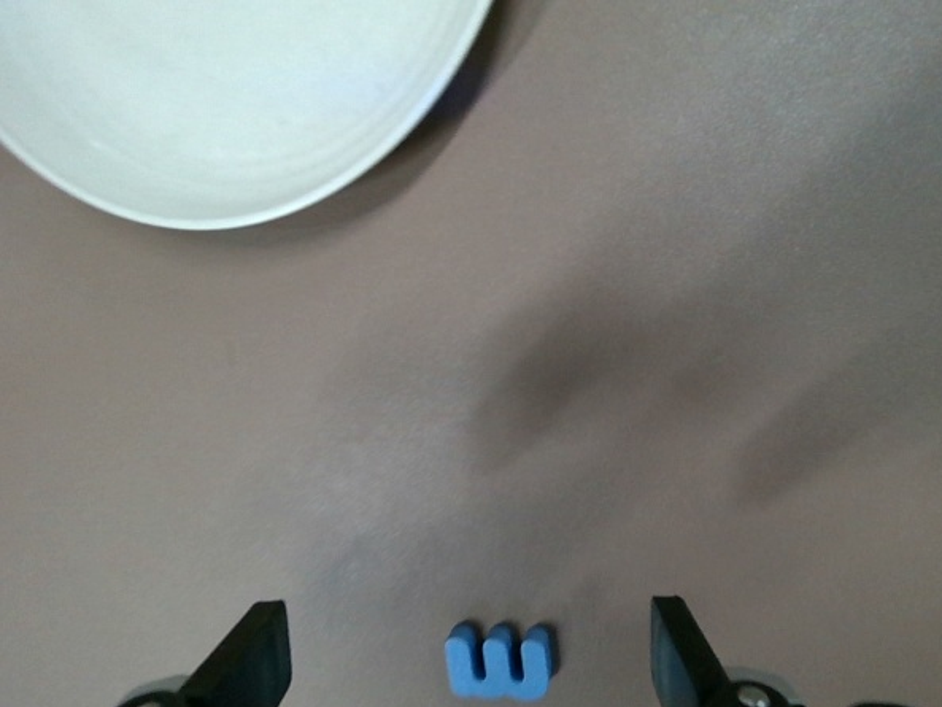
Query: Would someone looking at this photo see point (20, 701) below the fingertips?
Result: yes
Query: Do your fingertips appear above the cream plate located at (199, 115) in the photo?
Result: no
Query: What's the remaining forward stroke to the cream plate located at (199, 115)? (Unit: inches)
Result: 1.9 in
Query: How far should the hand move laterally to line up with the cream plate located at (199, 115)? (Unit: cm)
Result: 8.8 cm left
